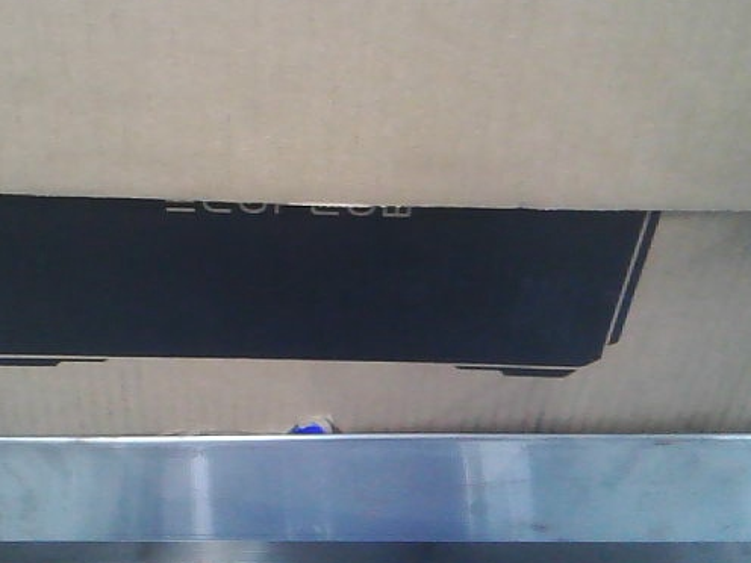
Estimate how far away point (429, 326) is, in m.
0.28
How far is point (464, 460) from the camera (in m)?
0.31
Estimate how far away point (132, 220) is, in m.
0.25
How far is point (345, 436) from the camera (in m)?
0.30
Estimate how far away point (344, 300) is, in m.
0.27
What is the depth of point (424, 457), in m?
0.31
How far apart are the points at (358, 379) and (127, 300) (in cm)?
9.4
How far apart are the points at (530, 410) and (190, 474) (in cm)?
14.3
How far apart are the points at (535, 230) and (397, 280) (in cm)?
5.1
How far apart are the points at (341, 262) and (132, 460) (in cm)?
12.7
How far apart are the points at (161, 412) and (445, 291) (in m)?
0.12
